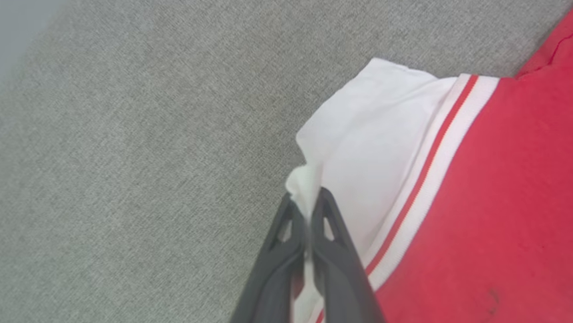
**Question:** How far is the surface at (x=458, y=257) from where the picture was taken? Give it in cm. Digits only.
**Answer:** 16.4

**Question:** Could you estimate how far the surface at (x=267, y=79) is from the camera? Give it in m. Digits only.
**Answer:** 0.191

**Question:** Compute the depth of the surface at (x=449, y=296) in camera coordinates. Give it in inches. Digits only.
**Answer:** 6.4

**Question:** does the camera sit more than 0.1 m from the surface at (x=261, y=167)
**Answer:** Yep

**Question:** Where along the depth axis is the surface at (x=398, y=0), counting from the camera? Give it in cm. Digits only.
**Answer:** 18.0

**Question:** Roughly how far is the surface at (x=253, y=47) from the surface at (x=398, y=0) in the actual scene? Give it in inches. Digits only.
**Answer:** 3.4

